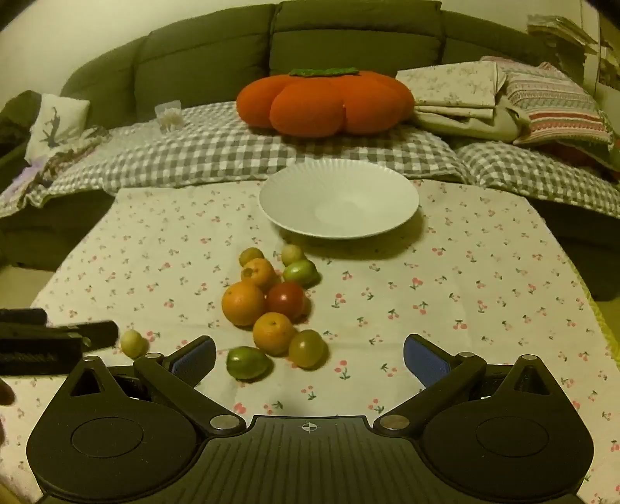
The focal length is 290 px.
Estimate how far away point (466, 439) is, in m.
0.046
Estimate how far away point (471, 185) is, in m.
0.409
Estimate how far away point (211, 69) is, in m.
0.790
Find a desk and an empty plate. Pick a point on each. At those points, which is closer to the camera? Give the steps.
Desk: pixel (464, 294), depth ≈ 27.3 cm
Empty plate: pixel (339, 199), depth ≈ 41.3 cm
Comparison: 27.3 < 41.3
Closer to the camera: desk
